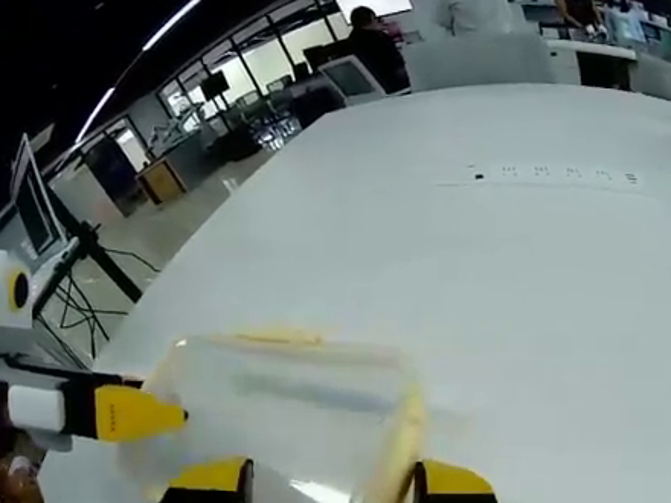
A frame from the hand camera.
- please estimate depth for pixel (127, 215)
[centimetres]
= 532
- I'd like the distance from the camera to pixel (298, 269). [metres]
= 0.35
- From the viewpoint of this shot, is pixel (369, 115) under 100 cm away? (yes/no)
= Yes
